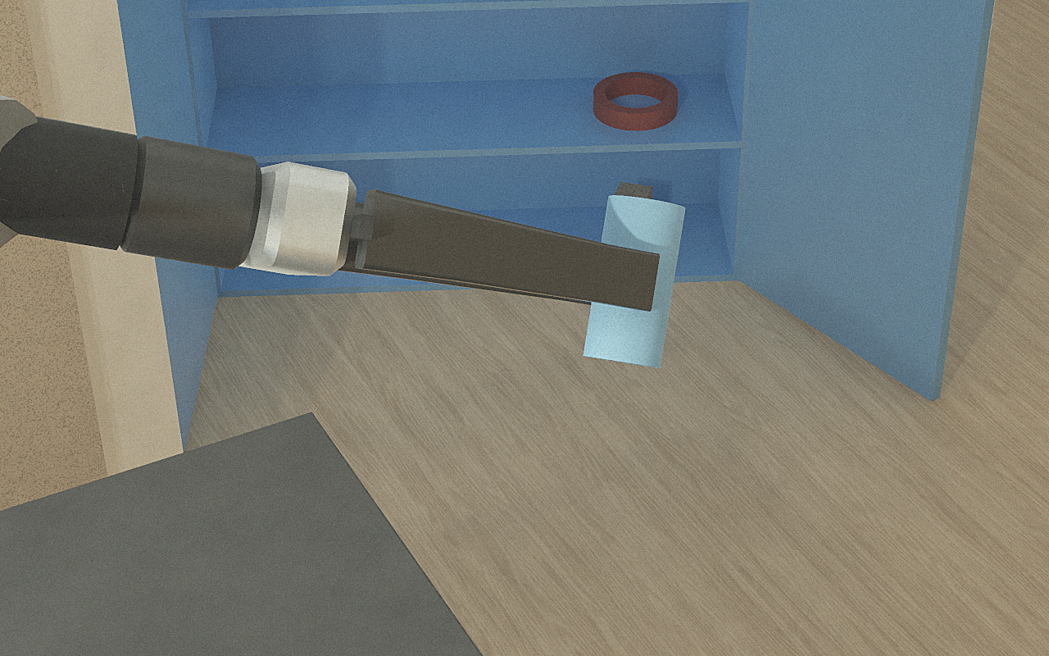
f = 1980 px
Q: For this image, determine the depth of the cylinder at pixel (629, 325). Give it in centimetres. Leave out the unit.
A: 76.8
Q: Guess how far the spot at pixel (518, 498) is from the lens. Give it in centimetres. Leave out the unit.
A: 215.5
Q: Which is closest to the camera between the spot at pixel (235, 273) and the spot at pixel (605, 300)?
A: spot at pixel (605, 300)
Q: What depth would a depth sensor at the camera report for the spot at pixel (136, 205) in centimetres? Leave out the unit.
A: 70.1
